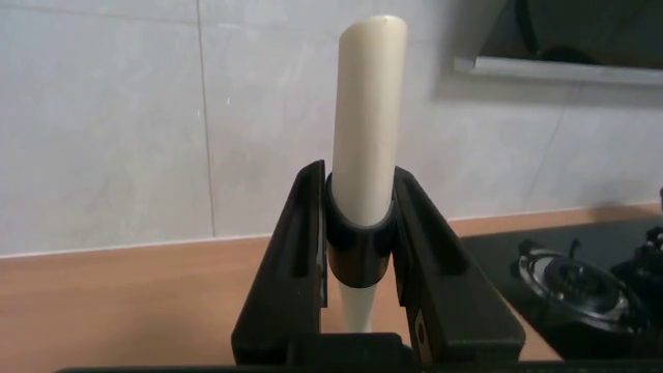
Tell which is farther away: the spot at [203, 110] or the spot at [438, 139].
The spot at [438, 139].

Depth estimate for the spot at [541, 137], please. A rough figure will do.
777mm.

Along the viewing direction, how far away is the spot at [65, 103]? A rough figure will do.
528mm.

